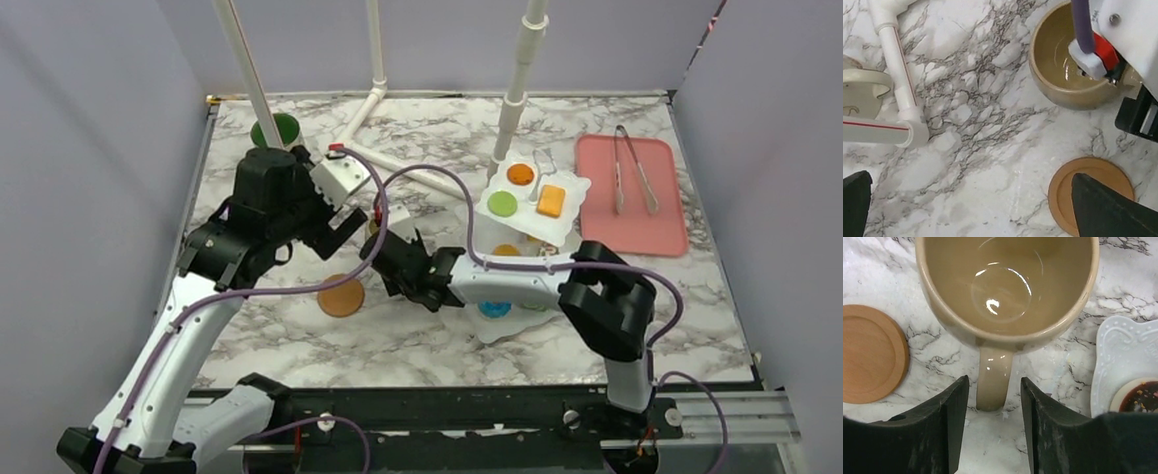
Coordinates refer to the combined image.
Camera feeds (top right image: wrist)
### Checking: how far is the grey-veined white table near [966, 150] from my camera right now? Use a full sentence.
Relative to the camera, the grey-veined white table near [966, 150] sits at a depth of 42.9 cm.

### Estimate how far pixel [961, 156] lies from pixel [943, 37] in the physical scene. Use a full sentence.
The segment joining pixel [943, 37] and pixel [961, 156] has a length of 16.0 cm.

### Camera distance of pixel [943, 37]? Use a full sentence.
Pixel [943, 37] has a depth from the camera of 45.5 cm.

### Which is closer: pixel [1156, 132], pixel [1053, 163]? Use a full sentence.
Weighing pixel [1156, 132] against pixel [1053, 163] for camera distance, the nearer is pixel [1156, 132].

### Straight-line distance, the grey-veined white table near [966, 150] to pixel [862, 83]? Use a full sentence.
The grey-veined white table near [966, 150] and pixel [862, 83] are 15.9 cm apart.

